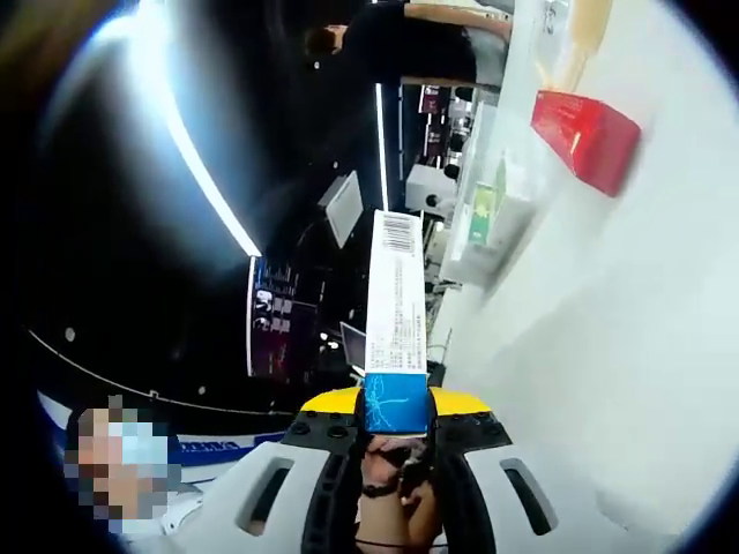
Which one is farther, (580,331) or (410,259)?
(410,259)

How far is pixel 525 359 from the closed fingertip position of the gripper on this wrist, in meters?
0.098

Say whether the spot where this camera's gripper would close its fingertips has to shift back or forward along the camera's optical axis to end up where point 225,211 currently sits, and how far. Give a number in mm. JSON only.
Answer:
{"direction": "forward", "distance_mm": 1423}

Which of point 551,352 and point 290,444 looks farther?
point 551,352

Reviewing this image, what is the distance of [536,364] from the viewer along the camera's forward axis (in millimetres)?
140

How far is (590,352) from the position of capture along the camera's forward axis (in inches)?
3.35

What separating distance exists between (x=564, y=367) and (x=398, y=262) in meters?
0.117

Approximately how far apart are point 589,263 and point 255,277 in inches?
40.69

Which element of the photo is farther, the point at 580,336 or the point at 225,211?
the point at 225,211

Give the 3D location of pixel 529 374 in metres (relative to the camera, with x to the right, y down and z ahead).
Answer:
(0.099, 0.068, 0.144)

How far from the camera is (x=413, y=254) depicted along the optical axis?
0.150m

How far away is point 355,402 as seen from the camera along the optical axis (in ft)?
0.298

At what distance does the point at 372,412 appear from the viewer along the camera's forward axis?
3.80 inches

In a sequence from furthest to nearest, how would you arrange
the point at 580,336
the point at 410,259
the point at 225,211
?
the point at 225,211
the point at 410,259
the point at 580,336

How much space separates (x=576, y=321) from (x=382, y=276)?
0.117m

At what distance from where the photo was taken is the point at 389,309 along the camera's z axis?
0.425 ft

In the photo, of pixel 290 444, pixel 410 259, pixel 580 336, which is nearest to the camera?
pixel 290 444

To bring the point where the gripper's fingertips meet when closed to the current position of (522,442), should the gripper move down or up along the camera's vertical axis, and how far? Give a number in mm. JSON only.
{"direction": "down", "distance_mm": 47}

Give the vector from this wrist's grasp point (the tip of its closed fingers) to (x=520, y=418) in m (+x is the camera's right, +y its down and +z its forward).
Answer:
(0.077, 0.039, 0.002)

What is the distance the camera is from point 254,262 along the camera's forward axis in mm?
879

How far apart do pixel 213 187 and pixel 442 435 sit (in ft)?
6.388

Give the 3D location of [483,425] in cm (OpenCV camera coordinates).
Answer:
(3.3, 5.2, 7.1)

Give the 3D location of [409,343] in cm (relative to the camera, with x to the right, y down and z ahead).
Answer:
(0.9, 3.2, 11.9)

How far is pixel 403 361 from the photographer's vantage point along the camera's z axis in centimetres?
11.3

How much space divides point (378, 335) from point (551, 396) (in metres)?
0.107

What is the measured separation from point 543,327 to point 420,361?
3.98 inches

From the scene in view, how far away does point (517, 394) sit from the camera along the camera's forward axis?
0.492 ft
